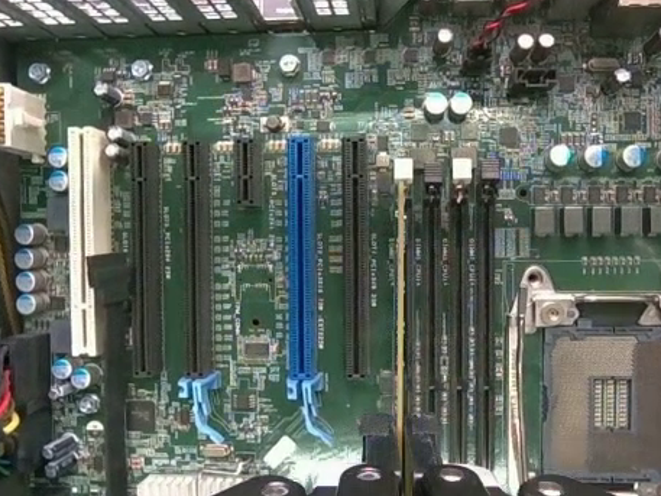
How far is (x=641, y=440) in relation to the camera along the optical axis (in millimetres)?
204

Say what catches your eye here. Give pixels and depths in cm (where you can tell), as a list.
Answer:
- ram [402,339]
- processor socket [615,396]: 20.6 cm

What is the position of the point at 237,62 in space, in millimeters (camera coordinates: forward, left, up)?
(226, 36, 72)

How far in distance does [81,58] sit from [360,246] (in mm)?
135

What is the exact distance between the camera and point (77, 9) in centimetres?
20.8

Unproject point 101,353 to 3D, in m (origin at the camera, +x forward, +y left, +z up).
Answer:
(0.222, 0.087, -0.040)

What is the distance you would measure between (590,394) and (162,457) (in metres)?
0.17

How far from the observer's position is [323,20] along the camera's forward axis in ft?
0.70

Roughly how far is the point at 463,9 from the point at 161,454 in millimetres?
208

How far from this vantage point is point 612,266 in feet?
0.68

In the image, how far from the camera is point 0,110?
21.2 centimetres

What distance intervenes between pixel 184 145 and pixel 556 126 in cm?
14.1

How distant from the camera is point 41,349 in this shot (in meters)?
0.23

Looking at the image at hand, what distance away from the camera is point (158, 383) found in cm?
23.1

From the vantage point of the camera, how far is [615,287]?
8.14 inches

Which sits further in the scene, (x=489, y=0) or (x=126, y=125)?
(x=126, y=125)
